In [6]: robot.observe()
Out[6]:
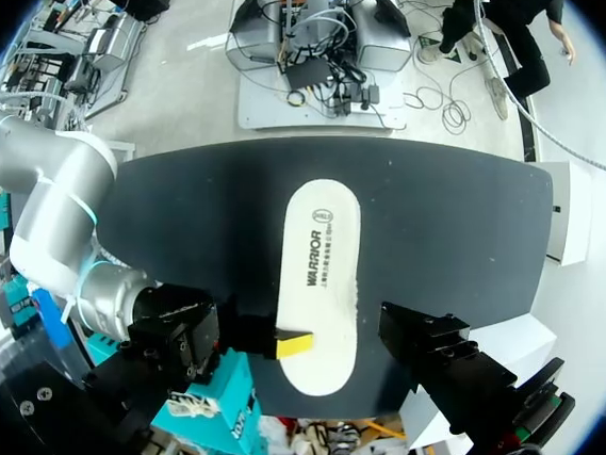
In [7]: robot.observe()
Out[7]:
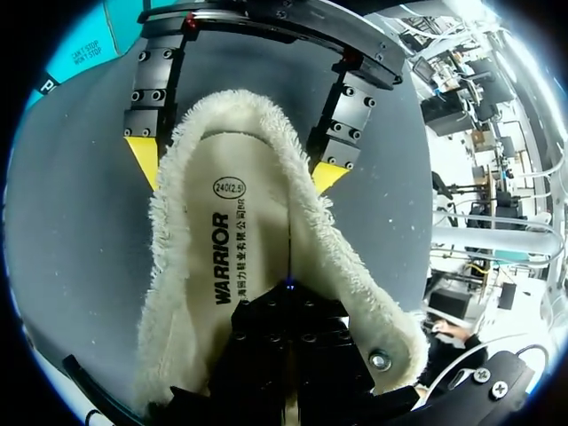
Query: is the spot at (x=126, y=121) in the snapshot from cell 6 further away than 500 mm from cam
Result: yes
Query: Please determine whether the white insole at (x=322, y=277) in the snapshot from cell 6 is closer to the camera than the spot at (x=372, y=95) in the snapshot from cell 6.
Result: yes
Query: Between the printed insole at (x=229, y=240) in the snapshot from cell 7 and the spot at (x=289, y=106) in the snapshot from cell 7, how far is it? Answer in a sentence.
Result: The spot at (x=289, y=106) in the snapshot from cell 7 and the printed insole at (x=229, y=240) in the snapshot from cell 7 are 111 mm apart.
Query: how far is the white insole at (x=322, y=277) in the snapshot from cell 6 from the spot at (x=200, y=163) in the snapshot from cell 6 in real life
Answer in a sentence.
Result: The segment joining the spot at (x=200, y=163) in the snapshot from cell 6 and the white insole at (x=322, y=277) in the snapshot from cell 6 has a length of 294 mm.
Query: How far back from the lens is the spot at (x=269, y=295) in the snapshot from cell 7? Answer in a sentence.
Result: The spot at (x=269, y=295) in the snapshot from cell 7 has a depth from the camera of 88 mm.
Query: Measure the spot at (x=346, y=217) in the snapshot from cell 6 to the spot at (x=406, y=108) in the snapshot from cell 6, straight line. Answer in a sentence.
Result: Measured point to point, the spot at (x=346, y=217) in the snapshot from cell 6 and the spot at (x=406, y=108) in the snapshot from cell 6 are 1112 mm apart.
